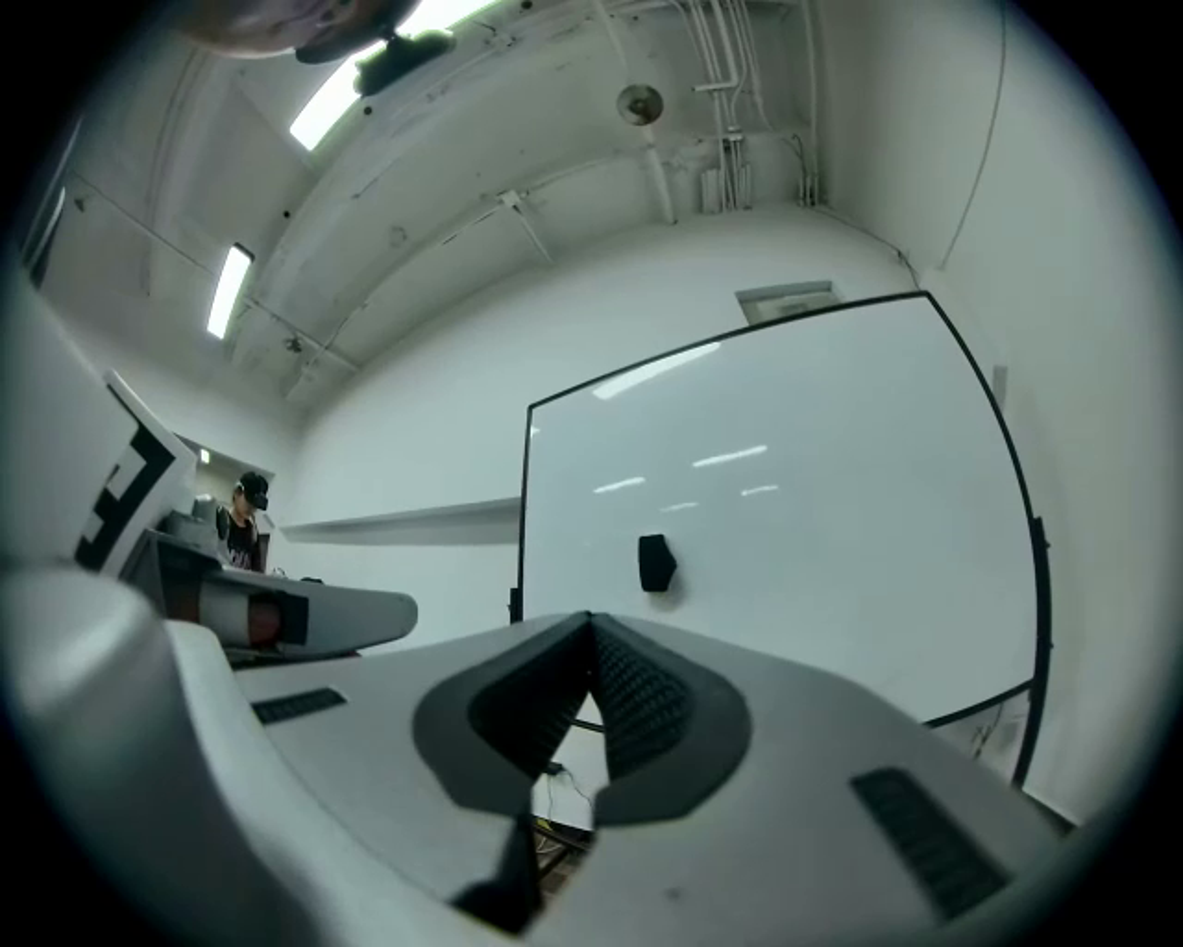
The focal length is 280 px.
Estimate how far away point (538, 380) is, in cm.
122.4
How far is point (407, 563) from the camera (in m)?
1.35
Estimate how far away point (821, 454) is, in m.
0.45
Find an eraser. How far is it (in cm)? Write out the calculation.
Pixel: (657, 563)
Opposite edges: (658, 535), (658, 592)
Apparent span = 592 - 535 = 57 px
Real span ≈ 11.2 cm
Depth = focal length * real span / apparent span = 280 * 11.2 / 57 = 55.0 cm
